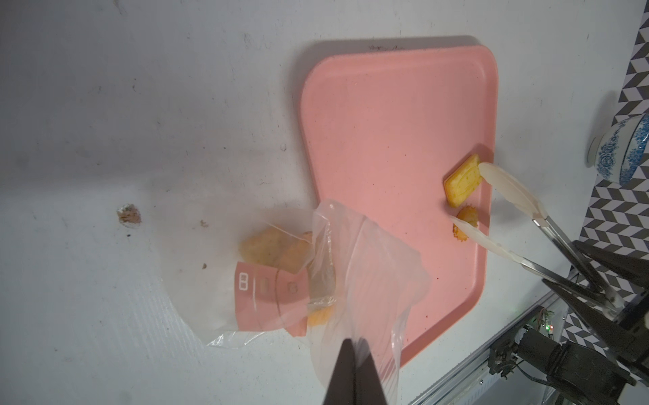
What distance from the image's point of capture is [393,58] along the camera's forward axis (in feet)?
0.61

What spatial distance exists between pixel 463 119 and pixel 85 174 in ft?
1.00

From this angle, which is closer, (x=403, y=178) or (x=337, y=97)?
(x=337, y=97)

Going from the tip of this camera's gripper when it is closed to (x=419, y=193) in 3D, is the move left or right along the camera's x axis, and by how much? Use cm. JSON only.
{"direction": "right", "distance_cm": 8.3}

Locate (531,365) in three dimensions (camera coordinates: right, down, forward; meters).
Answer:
(0.381, 0.282, 0.452)

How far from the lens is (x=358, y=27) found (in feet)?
0.56

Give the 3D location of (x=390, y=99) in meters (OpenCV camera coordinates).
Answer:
(0.043, -0.094, 0.197)

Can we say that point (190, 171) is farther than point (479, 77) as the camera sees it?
No

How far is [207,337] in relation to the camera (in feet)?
0.56

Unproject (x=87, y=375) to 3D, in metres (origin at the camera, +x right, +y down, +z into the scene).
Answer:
(-0.158, 0.093, 0.141)

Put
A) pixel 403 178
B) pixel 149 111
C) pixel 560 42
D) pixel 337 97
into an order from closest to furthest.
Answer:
pixel 149 111
pixel 337 97
pixel 403 178
pixel 560 42

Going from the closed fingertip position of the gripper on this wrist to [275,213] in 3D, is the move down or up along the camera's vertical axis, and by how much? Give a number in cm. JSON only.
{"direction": "up", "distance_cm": 5.1}

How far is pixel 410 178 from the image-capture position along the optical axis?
0.23 meters

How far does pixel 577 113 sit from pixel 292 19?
49.1 centimetres

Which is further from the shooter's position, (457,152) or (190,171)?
(457,152)

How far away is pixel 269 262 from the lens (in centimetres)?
16.3

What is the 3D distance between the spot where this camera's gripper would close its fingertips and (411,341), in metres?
0.24

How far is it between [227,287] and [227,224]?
0.151ft

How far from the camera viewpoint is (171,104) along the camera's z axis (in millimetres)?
130

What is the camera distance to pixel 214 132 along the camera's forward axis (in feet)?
0.47

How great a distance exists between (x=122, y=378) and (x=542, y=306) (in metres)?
0.71

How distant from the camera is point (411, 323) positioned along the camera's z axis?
289 millimetres

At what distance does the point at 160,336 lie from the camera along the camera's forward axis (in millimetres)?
156

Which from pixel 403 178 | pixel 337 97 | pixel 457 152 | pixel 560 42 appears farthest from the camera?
pixel 560 42

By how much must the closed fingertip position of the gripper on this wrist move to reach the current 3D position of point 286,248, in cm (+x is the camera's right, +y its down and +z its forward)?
(-4.1, -2.7, 7.4)

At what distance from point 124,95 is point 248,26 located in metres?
0.08

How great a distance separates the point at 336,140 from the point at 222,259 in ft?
0.40
